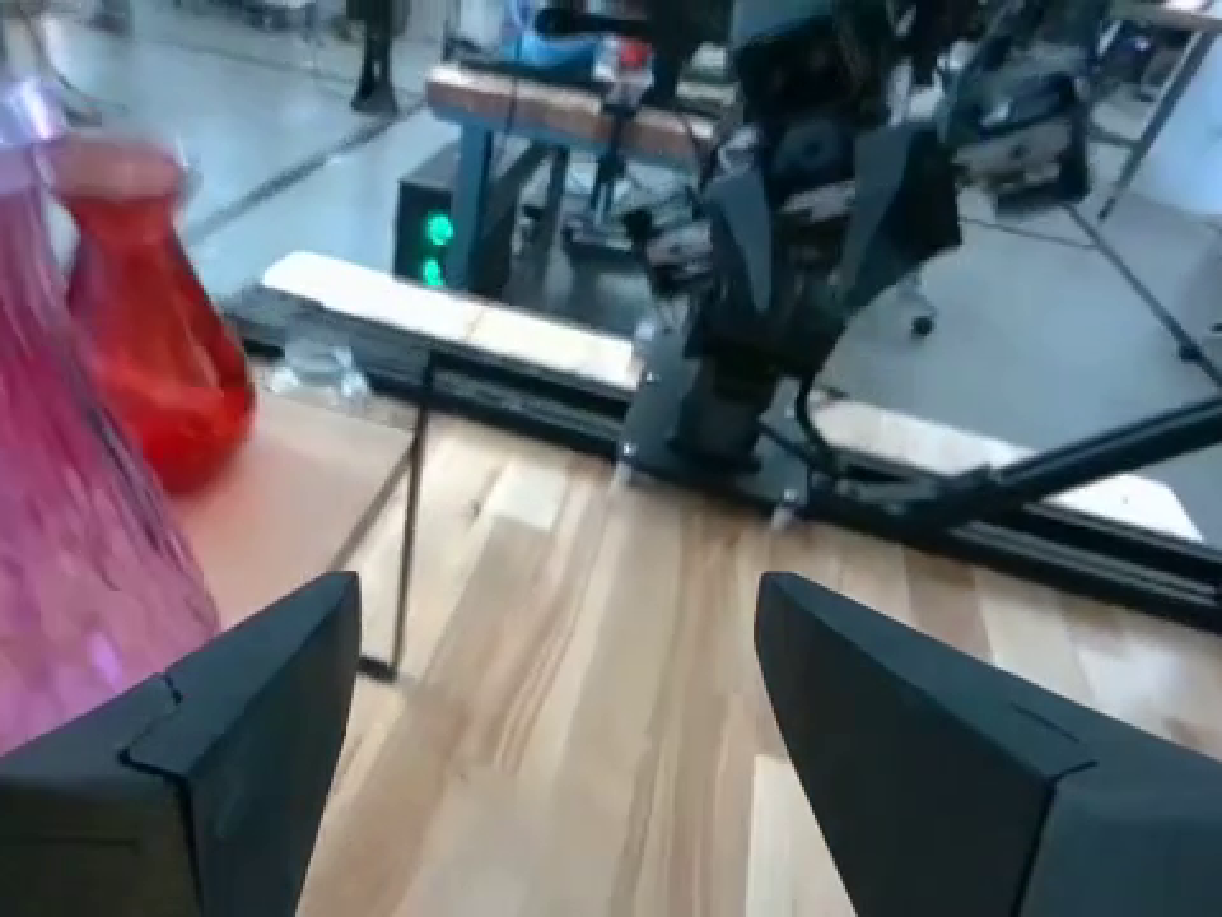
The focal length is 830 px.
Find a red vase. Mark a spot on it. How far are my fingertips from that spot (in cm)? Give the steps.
Where the fingertips would meet: pixel (570, 610), depth ≈ 11.0 cm
Red vase: pixel (146, 332), depth ≈ 24.4 cm
Ahead = object depth − fingertip depth = 24.4 − 11.0 = 13.4 cm
Right of the fingertips ≈ -11.3 cm
Down from the fingertips ≈ -5.9 cm
Straight-line distance = √(ahead² + right² + down²) = √(13.4² + (-11.3)² + (-5.9)²) = 18.5 cm
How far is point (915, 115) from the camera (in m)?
0.321
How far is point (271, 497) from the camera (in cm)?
27.9
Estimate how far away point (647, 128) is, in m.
1.388
